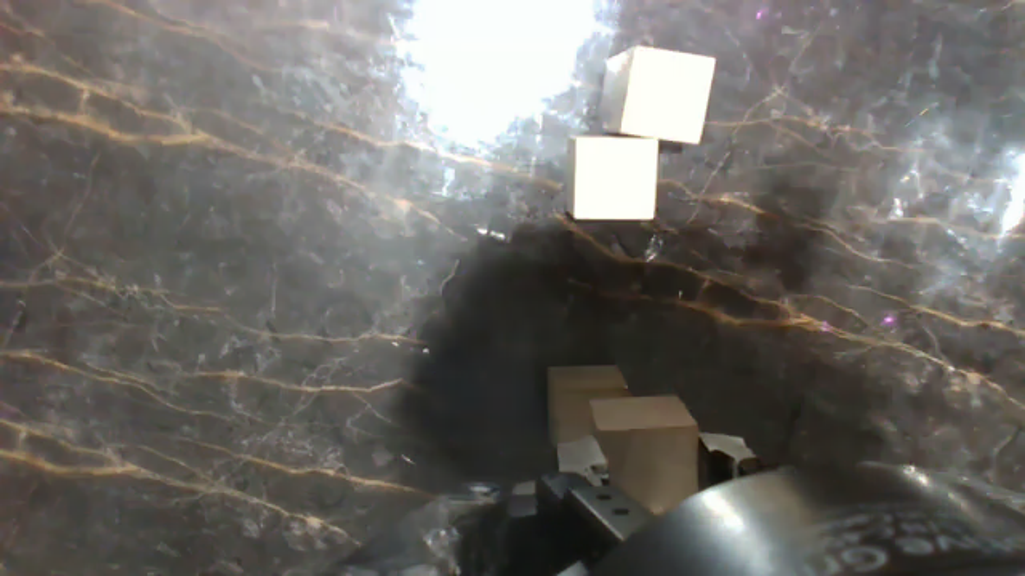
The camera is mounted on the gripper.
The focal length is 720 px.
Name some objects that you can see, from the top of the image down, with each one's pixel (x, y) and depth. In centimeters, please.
white cube: [647, 92], 25.0 cm
white cube: [612, 178], 25.5 cm

